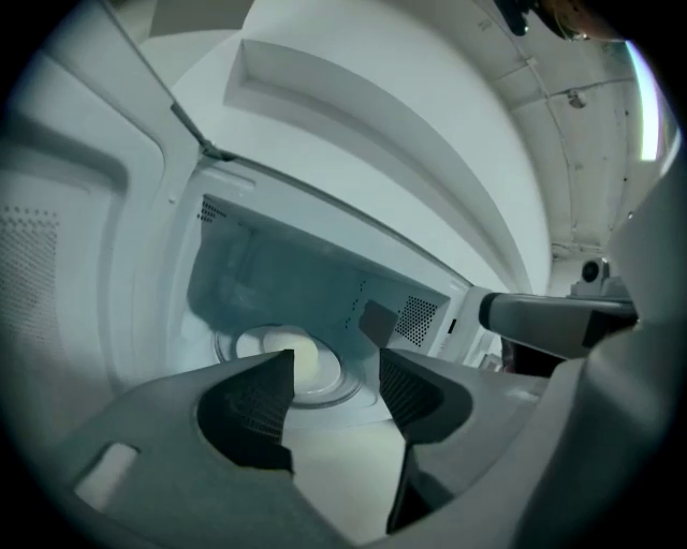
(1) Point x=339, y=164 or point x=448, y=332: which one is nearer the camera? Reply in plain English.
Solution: Point x=448, y=332, I think.
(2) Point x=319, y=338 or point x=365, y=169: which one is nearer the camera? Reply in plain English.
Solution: Point x=319, y=338, I think.
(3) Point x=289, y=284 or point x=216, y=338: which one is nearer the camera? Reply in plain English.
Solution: Point x=216, y=338, I think.
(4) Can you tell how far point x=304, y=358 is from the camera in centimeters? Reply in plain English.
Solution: Roughly 20.3 centimeters from the viewpoint.
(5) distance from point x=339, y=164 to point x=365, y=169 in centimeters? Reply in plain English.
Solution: About 9.1 centimeters.
